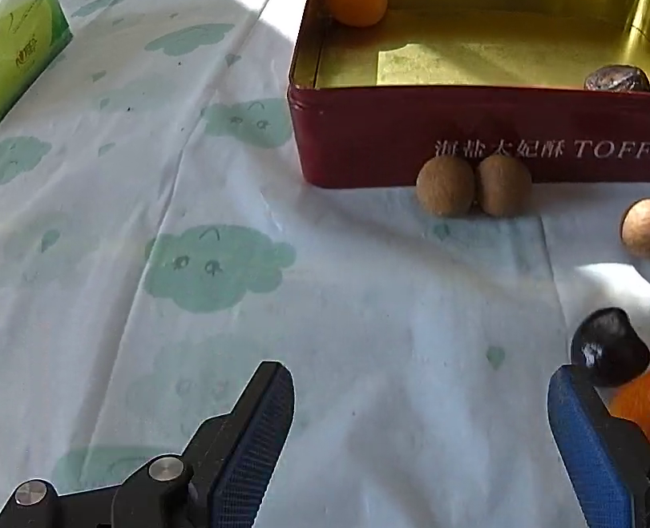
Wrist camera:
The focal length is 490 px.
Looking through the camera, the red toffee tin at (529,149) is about 190 mm away.
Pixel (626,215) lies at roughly 172 mm from the camera.
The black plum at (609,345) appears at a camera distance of 135 mm.
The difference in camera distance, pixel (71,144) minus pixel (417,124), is 84 mm.
